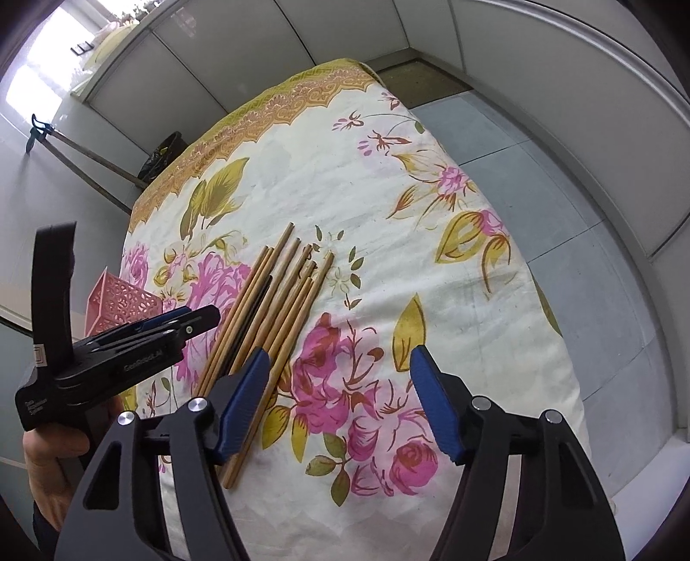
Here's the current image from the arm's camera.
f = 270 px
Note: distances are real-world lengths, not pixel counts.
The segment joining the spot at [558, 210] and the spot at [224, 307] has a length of 0.667 meters.
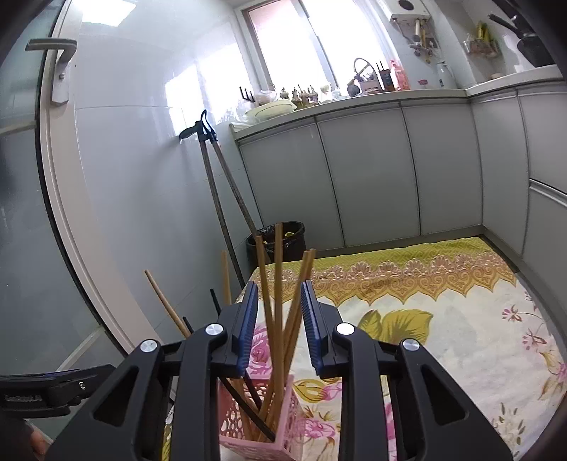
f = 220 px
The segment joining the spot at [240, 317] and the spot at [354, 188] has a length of 0.963 meters.
